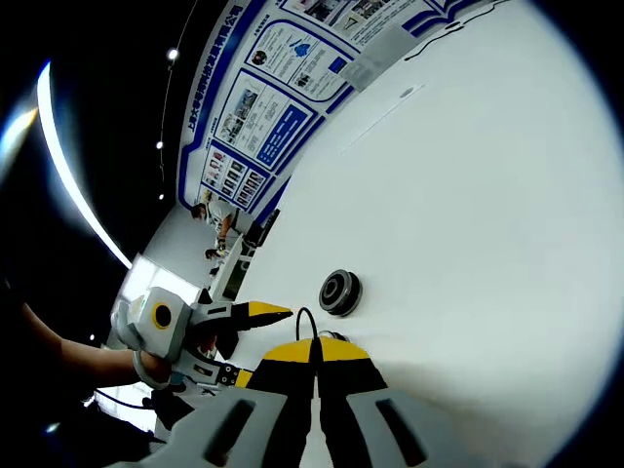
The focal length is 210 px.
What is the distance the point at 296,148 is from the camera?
2450 mm

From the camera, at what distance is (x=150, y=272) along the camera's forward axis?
133.90 inches

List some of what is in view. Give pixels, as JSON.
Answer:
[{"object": "ring", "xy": [305, 328]}]

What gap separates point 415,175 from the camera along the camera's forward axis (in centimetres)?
19.6

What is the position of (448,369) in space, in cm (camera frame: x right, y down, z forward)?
(7.4, 7.1, 8.0)

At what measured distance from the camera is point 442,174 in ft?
0.529

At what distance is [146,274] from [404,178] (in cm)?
497.2

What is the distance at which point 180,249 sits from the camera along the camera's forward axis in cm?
388.2

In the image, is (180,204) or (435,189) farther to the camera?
(180,204)

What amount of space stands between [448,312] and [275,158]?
9.419 feet

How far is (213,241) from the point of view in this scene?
4.257 meters

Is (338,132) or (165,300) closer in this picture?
(165,300)

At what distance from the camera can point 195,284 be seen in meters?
3.835

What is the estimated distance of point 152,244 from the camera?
3584 mm

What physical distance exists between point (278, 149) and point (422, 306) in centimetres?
275.3

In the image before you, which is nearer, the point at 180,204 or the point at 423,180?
the point at 423,180

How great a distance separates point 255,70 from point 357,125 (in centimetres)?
201.1

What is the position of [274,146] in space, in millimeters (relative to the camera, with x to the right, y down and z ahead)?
(-544, -1233, 2474)
